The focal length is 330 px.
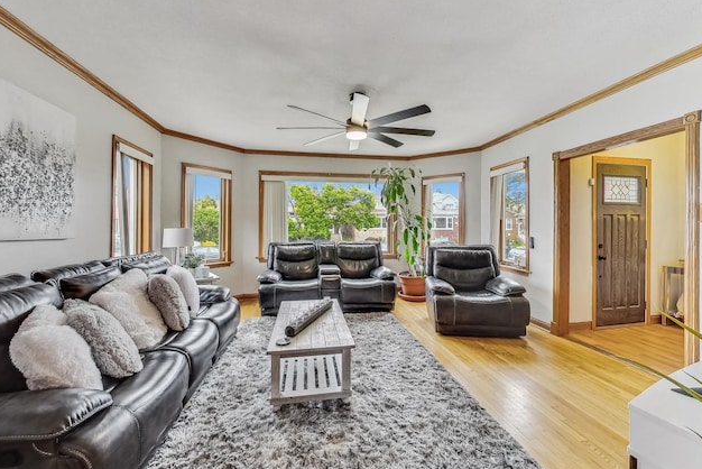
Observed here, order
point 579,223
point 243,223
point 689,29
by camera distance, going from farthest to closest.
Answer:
1. point 243,223
2. point 579,223
3. point 689,29

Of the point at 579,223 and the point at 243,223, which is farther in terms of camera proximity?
the point at 243,223

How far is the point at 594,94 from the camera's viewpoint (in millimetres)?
3243

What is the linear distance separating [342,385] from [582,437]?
149cm

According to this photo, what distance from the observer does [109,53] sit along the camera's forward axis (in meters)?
2.55

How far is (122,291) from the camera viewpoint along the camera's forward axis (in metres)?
2.33

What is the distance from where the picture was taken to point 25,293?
1.82m

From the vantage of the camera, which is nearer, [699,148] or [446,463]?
[446,463]

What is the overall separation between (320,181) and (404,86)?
3.05 m

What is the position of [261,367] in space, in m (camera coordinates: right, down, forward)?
(-0.78, 1.16, 2.85)

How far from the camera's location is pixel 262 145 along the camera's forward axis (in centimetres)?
529

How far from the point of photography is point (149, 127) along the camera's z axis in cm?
418

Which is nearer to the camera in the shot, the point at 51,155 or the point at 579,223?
the point at 51,155

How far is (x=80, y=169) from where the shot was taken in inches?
114

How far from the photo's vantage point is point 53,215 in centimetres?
256

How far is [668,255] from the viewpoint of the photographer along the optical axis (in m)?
4.15

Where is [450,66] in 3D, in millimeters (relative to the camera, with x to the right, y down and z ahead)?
(818, -1383, 2702)

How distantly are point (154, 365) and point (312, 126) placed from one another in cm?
326

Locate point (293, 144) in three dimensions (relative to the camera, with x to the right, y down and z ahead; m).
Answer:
(-0.91, -1.42, 5.17)

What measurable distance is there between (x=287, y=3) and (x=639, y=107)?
10.2 ft

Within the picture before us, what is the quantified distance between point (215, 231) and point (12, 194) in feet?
10.2

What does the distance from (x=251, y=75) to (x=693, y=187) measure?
12.1ft

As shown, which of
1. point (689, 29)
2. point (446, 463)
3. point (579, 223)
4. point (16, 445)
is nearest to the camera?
point (16, 445)
